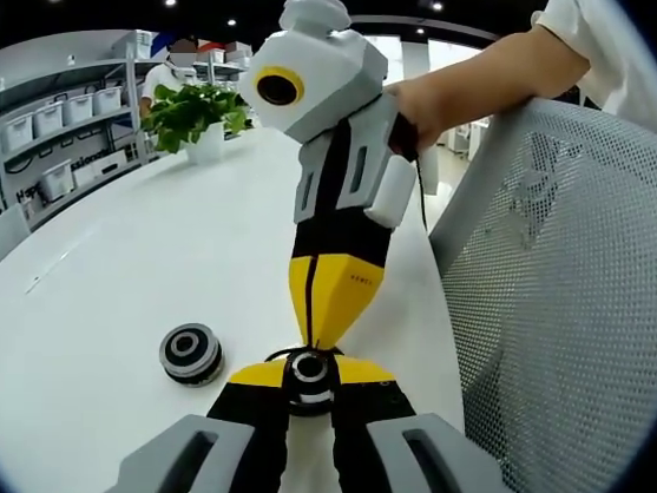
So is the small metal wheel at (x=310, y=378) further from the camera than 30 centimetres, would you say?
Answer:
no
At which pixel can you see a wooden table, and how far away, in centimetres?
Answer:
I'd need a view that shows the wooden table, and this one doesn't.
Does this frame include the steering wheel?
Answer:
no
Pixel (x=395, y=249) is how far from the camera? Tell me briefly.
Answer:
Somewhere near 24.8 centimetres.
